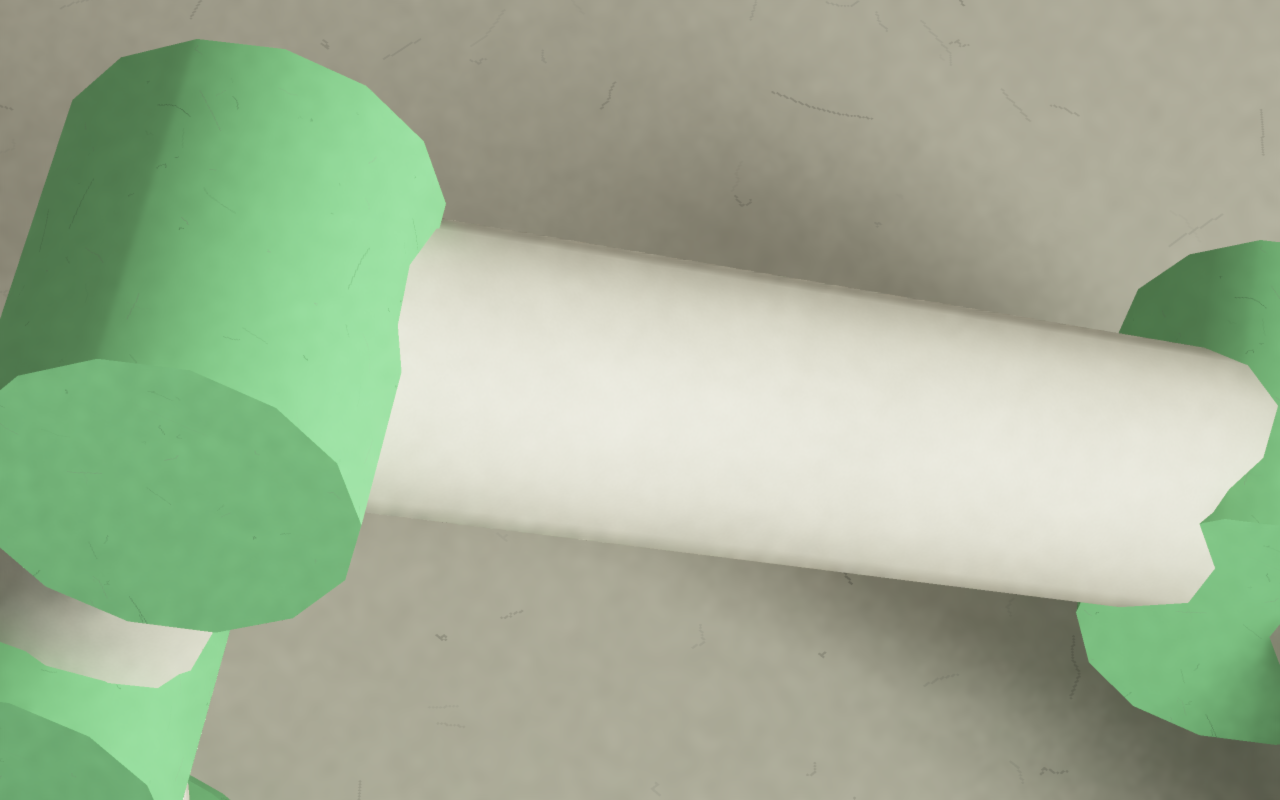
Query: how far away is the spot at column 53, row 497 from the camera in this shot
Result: 124cm.
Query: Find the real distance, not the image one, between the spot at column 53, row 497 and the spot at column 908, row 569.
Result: About 25cm, straight-line.
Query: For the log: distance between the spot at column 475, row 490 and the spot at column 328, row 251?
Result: It's about 8cm.
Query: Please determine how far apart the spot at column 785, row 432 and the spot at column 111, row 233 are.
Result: Estimated: 19cm.
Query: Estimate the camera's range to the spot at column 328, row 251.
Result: Somewhere near 124cm.
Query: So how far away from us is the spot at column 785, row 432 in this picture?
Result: Maybe 133cm.
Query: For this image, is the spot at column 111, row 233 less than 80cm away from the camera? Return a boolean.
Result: False
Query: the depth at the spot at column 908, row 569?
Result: I'd say 139cm.
